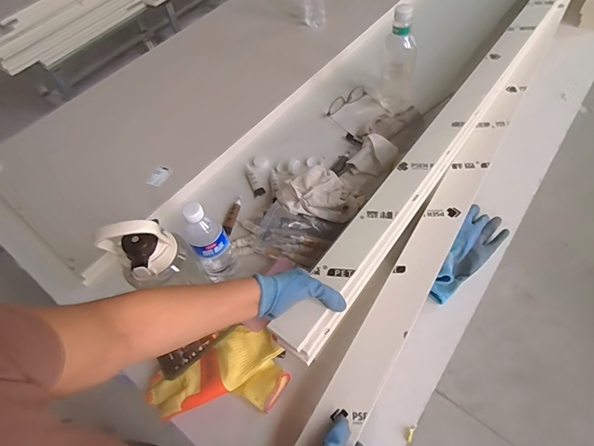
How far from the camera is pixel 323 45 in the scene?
5.060 feet

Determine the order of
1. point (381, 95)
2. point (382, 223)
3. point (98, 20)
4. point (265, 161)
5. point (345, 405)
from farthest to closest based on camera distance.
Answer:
point (98, 20) > point (381, 95) > point (265, 161) > point (382, 223) > point (345, 405)

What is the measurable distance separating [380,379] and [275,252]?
0.318 metres

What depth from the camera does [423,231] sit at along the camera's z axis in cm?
69.9

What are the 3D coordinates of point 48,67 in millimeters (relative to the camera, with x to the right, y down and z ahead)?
(-1449, -906, 2157)

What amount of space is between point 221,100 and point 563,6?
1.190 metres

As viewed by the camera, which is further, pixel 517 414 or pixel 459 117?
pixel 517 414

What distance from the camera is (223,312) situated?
19.11 inches

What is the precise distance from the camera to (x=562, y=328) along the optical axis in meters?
1.371

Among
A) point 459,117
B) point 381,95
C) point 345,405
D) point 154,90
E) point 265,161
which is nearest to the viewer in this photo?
point 345,405

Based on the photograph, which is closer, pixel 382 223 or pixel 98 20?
pixel 382 223

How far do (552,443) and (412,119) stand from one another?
107.9 centimetres

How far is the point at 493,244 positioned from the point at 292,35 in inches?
40.93

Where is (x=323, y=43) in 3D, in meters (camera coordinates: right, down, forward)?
(0.107, -0.739, 1.543)

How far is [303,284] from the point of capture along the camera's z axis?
1.797 feet

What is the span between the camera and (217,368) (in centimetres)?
62.0

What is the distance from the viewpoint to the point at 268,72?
1477mm

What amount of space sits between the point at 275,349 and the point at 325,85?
0.858m

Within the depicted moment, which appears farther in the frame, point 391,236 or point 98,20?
point 98,20

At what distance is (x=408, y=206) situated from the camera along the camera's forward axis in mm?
680

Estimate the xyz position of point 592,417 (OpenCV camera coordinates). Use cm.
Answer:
(92.2, 60.8, 117.7)

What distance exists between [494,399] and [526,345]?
24.4 centimetres

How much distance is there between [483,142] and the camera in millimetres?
825
